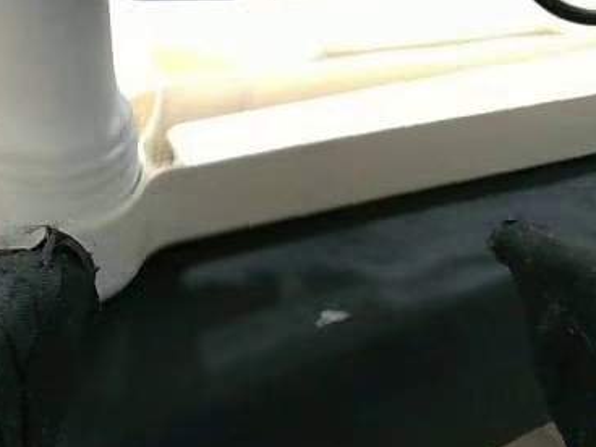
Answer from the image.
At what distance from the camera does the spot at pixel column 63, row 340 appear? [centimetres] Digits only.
8.6
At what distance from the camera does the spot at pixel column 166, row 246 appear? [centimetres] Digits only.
21.7
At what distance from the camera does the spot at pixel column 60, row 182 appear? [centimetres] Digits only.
17.0
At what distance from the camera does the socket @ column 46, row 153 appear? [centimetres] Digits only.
17.3
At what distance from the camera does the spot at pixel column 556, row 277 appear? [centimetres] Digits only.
9.0
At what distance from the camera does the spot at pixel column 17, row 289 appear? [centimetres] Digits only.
7.6
